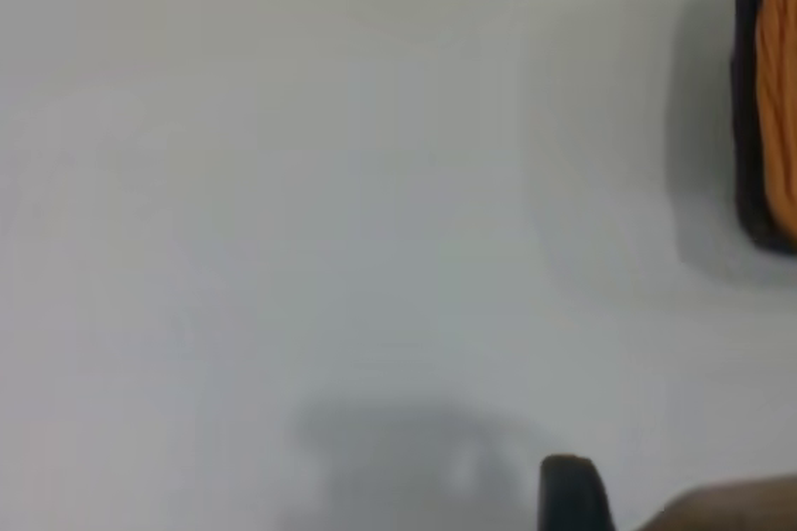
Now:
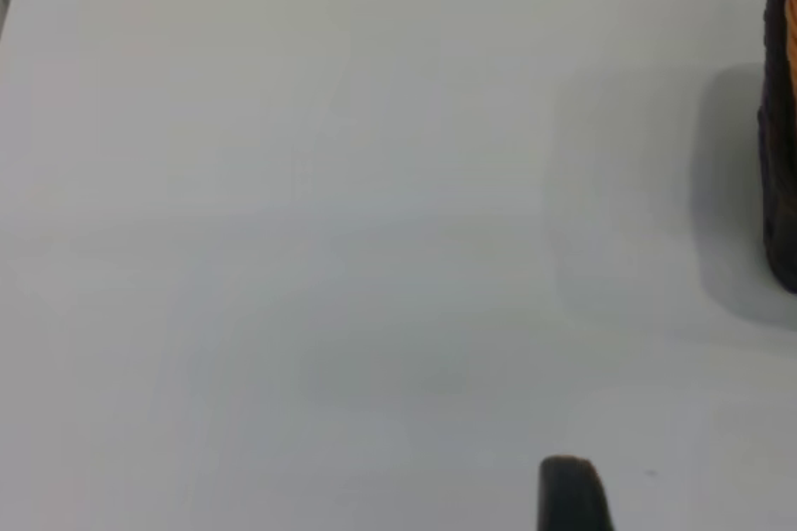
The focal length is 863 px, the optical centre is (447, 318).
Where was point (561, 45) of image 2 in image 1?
out of view
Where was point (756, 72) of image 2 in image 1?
out of view
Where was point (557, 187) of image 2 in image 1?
[535, 159]
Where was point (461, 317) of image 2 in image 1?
[456, 310]
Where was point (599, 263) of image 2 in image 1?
[580, 238]
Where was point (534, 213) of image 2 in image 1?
[515, 192]
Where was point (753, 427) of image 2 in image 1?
[724, 385]
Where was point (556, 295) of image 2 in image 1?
[541, 278]
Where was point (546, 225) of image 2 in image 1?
[527, 203]
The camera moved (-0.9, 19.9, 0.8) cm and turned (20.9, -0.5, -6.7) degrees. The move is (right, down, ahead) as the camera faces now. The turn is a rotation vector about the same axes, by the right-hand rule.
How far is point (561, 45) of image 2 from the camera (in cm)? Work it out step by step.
Match in image 1: out of view, so can't triangulate
Estimated depth ~ 61.4 cm
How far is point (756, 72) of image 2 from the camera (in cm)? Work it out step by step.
Match in image 1: out of view, so can't triangulate
Estimated depth ~ 60.6 cm
